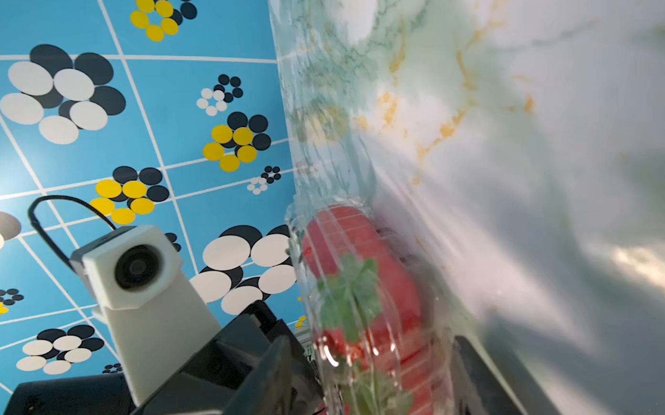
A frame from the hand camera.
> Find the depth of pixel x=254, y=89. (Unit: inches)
17.7 inches
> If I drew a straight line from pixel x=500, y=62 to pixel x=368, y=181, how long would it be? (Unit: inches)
3.7 inches
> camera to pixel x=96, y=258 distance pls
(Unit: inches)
6.7 inches
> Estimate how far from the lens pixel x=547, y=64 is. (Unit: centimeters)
5.3 centimeters
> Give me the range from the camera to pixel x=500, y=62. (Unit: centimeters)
6.2 centimeters
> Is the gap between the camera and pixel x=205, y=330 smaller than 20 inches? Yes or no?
yes
